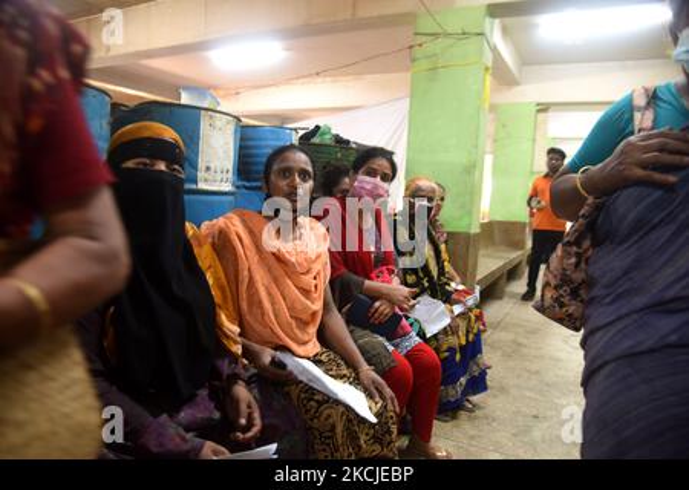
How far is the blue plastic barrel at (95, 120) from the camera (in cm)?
147.0
